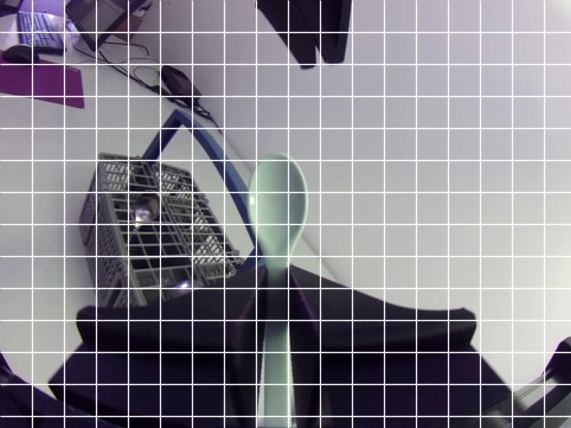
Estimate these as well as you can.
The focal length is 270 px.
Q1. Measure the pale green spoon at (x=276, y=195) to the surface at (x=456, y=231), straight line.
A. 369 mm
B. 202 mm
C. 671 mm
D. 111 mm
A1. C.

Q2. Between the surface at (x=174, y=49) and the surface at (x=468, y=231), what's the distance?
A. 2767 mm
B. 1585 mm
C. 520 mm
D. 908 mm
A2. B.

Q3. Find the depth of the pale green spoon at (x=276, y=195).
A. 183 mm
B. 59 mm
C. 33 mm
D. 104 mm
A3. D.

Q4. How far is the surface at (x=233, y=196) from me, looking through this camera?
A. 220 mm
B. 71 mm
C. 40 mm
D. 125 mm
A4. A.

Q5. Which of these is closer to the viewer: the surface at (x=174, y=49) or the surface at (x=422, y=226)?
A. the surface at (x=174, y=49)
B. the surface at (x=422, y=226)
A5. B.

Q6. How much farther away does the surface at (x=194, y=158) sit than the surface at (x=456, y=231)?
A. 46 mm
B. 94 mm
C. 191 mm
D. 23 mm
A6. B.

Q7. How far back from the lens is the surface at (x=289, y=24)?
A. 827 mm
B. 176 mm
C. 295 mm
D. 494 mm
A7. B.

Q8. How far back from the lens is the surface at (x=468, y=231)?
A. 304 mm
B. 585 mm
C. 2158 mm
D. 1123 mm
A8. B.

